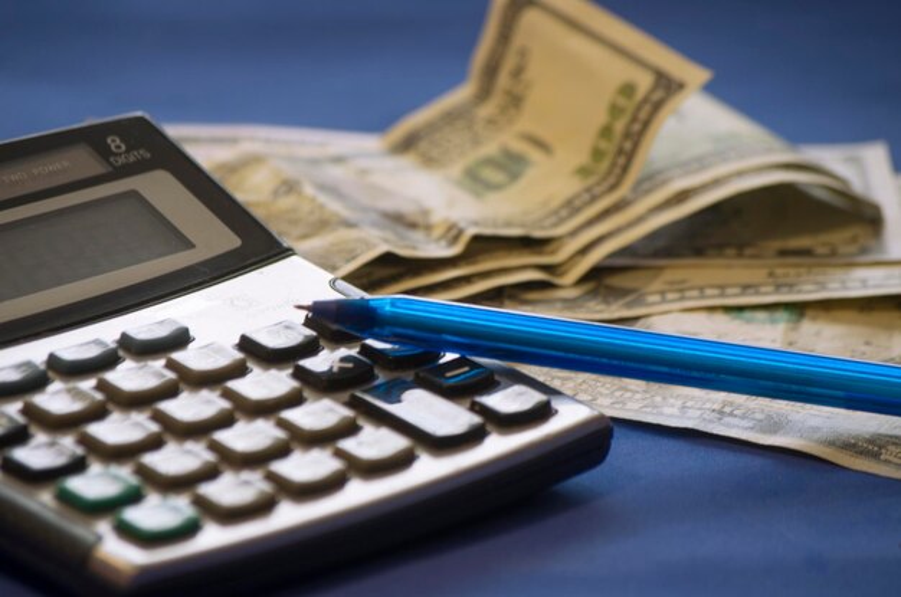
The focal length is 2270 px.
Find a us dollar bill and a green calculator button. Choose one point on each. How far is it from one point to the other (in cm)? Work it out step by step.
Us dollar bill: at (655, 200), depth ≈ 55.9 cm
Green calculator button: at (100, 491), depth ≈ 38.2 cm
Difference across the image ≈ 12.3 cm
Depth difference = 55.9 - 38.2 = 17.7 cm
Distance = √(difference across the image² + depth difference²) = √(12.3² + 17.7²) = 21.6 cm
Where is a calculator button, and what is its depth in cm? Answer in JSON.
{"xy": [419, 413], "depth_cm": 41.0}
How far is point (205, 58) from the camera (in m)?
0.754
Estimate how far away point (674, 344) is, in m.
0.433
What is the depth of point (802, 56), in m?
0.757
